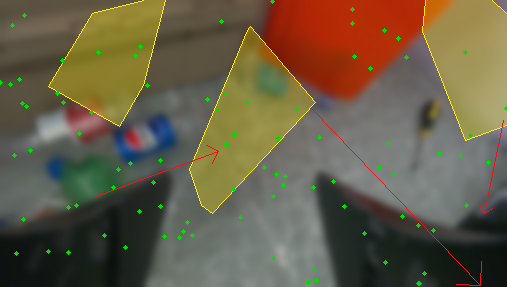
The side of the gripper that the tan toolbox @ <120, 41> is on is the left.
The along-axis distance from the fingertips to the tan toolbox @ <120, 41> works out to 20.6 cm.
